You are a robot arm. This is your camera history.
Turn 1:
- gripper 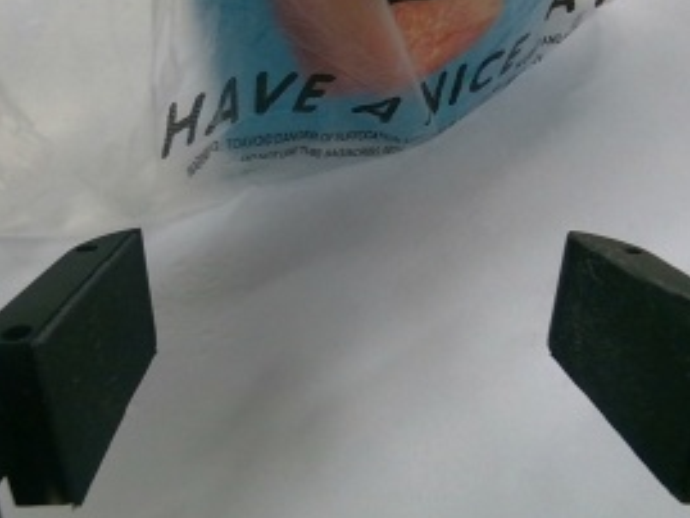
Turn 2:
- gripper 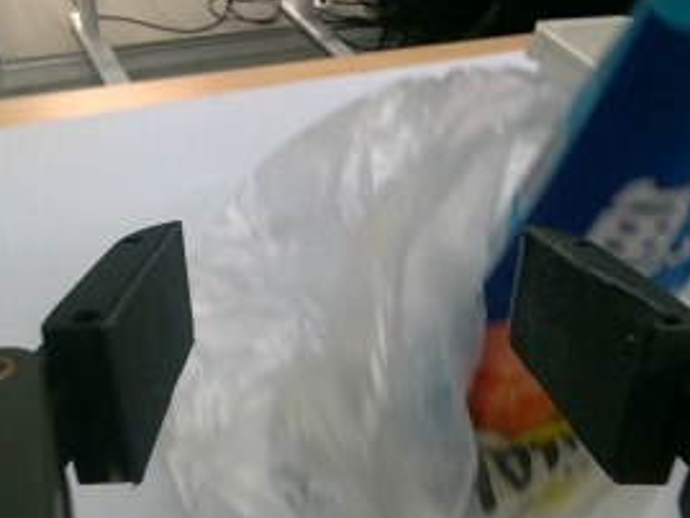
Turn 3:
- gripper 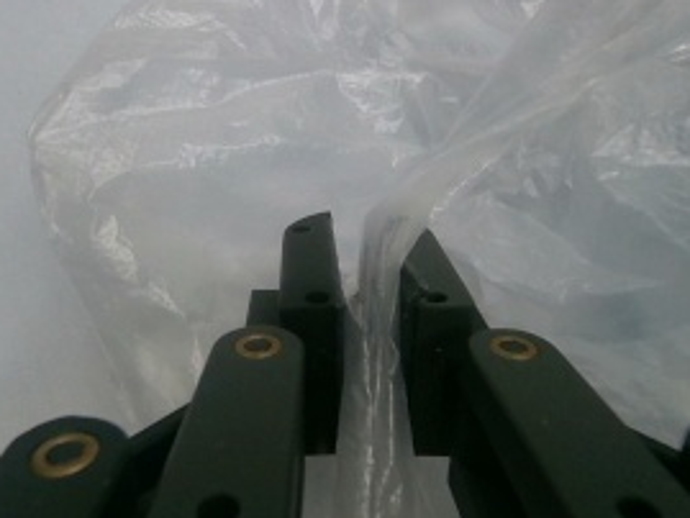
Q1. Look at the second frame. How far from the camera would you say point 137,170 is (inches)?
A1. The picture puts point 137,170 at a depth of 14.3 in.

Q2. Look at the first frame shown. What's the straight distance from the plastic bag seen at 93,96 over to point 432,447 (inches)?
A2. Straight-line distance, the plastic bag seen at 93,96 to point 432,447: 4.7 in.

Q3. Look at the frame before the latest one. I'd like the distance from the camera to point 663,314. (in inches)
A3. The camera sees point 663,314 at a depth of 3.0 in.

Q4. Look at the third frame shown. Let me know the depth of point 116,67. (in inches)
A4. Looking through the camera, point 116,67 is about 5.0 in away.

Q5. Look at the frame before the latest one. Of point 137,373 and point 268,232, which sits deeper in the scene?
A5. Of point 137,373 and point 268,232, the one farther from the camera is point 268,232.

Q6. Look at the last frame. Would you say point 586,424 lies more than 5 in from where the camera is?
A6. Nope.

